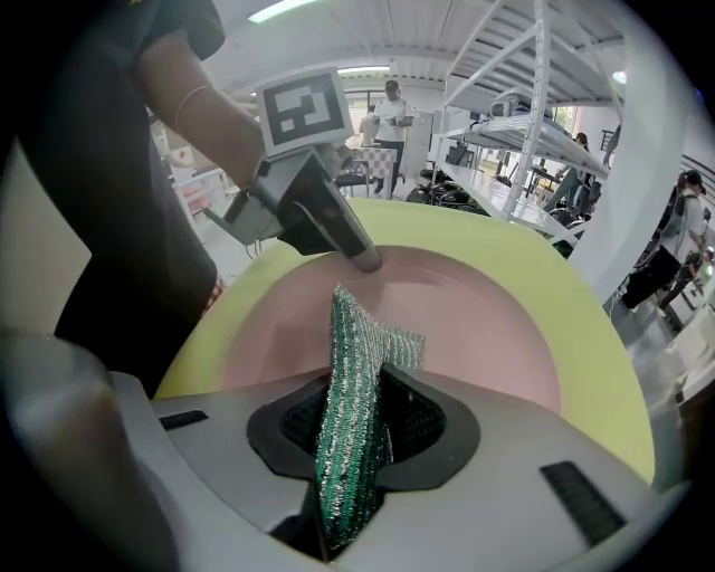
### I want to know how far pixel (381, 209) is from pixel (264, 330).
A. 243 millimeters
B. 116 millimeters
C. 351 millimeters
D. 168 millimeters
C. 351 millimeters

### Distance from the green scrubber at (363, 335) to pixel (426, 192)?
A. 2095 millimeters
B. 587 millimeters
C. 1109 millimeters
A. 2095 millimeters

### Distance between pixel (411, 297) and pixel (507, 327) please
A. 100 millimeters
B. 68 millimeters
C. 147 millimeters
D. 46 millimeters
A. 100 millimeters

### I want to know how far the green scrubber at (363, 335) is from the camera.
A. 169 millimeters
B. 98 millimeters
B. 98 millimeters

